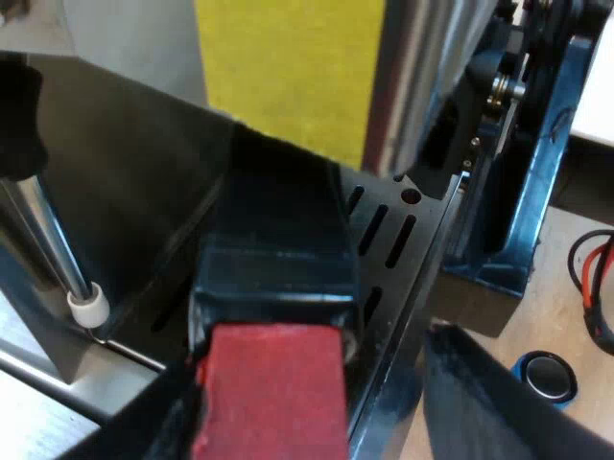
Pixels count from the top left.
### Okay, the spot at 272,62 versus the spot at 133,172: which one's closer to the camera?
spot at 272,62

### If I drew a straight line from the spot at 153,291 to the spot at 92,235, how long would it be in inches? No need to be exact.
2

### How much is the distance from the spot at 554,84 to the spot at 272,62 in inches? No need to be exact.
4

